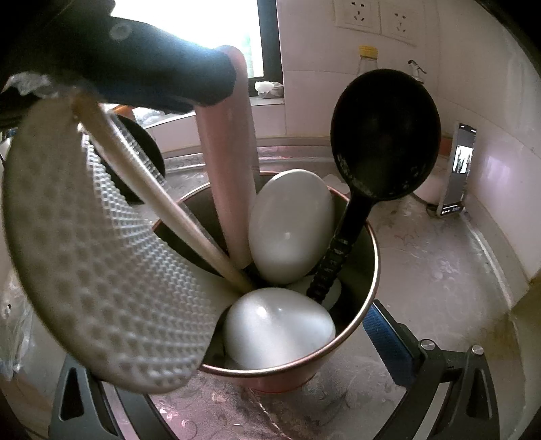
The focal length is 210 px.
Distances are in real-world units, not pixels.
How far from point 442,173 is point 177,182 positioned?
1.619ft

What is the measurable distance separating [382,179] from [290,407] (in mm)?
172

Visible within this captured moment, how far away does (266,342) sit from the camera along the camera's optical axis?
6.5cm

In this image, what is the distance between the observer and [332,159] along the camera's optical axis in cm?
40.0

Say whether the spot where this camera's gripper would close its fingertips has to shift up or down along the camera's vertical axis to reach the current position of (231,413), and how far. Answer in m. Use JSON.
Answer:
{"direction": "down", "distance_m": 0.109}

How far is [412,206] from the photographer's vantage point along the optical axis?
294 millimetres

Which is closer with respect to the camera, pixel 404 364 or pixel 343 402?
pixel 404 364

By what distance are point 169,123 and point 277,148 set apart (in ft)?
0.793

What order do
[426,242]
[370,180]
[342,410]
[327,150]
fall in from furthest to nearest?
[327,150], [426,242], [342,410], [370,180]

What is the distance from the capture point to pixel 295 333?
0.219 ft

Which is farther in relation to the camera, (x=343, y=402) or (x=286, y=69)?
(x=286, y=69)

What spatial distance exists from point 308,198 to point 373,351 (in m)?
0.160

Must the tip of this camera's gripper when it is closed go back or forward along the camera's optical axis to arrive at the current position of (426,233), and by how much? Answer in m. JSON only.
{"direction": "forward", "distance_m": 0.122}

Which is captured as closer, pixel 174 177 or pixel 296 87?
pixel 296 87

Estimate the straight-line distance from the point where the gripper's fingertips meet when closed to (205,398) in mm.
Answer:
118

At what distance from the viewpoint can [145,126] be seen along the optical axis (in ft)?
1.228

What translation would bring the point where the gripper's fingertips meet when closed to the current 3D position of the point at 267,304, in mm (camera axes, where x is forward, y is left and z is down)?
(-51, 3, -10)

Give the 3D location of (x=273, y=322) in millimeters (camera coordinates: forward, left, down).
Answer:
(71, 0, 30)

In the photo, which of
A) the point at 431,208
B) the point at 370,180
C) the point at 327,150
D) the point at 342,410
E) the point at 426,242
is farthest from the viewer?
the point at 327,150

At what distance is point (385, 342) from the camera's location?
8.1cm

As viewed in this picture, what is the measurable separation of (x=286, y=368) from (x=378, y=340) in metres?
0.071

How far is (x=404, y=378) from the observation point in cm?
6.3

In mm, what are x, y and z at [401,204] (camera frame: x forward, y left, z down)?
(299, -213, -54)

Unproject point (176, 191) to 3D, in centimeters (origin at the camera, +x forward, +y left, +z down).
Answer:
(36.7, 18.5, -8.7)

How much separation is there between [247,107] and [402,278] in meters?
0.232

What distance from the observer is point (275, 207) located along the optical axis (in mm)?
82

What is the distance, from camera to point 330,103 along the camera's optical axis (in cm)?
32.8
